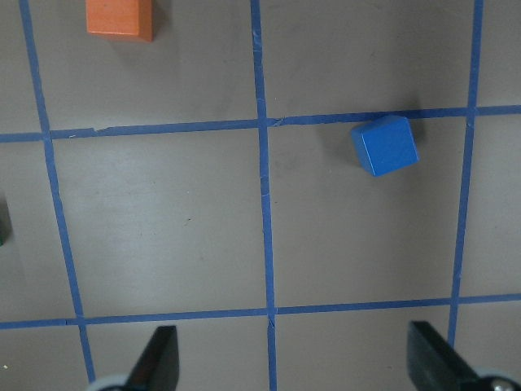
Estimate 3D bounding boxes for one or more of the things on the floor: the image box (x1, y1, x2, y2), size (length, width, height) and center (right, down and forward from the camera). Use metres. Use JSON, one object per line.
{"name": "blue cube", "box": [351, 116, 419, 176], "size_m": [0.053, 0.052, 0.053], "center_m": [0.127, -0.056, 0.404]}

